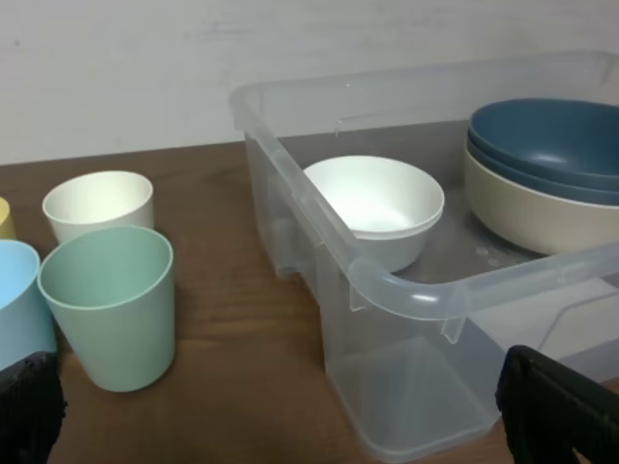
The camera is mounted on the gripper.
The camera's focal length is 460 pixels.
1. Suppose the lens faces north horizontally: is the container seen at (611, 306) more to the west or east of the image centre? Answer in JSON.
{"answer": "east"}
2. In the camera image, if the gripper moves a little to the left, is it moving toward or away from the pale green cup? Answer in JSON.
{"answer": "toward"}
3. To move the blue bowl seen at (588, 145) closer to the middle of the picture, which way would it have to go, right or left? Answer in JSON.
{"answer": "left"}
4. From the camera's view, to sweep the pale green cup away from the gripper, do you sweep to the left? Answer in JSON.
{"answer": "yes"}
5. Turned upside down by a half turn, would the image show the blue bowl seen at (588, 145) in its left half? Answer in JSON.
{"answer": "yes"}
